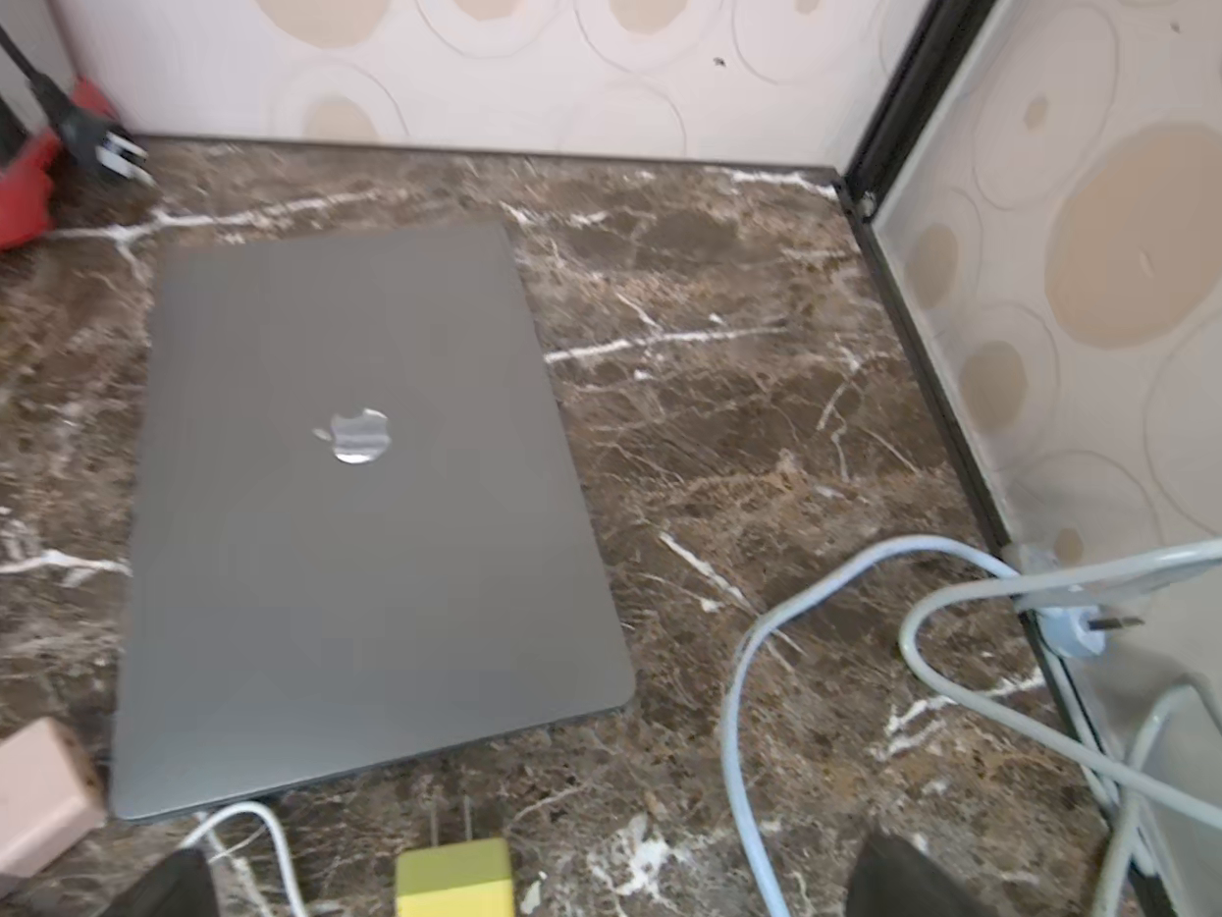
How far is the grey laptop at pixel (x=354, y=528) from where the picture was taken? It's roughly 0.315m from the lens.
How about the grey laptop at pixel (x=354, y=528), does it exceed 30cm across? no
